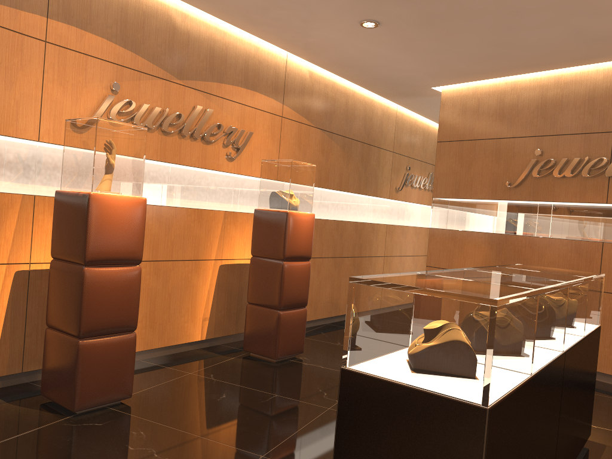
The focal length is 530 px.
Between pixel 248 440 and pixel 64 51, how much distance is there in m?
3.17

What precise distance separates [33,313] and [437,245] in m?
4.85

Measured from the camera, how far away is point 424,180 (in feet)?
30.8

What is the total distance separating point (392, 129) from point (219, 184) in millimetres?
3810

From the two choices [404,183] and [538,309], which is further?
[404,183]

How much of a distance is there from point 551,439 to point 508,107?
459 centimetres

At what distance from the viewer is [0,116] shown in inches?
147

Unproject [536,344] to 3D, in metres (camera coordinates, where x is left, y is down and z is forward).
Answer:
(-1.00, 0.50, 2.30)

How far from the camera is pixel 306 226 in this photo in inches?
211

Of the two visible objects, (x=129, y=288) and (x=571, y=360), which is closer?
(x=571, y=360)

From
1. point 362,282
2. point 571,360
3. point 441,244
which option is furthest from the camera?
point 441,244

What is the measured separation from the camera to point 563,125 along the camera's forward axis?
5.87 m

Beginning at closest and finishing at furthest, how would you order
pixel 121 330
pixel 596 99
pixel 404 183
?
1. pixel 121 330
2. pixel 596 99
3. pixel 404 183

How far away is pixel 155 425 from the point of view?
3.50 m

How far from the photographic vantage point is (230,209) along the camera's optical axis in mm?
5638

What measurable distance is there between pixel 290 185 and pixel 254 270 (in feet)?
3.08

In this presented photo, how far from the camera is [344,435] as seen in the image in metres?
2.15

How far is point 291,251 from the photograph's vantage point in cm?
521

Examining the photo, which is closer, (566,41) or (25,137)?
(25,137)

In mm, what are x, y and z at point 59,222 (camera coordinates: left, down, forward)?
(1708, -52, 3673)

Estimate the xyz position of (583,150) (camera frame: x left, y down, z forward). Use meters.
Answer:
(-2.99, -0.85, 5.71)

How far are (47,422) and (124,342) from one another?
26.7 inches

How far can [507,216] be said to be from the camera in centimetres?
631
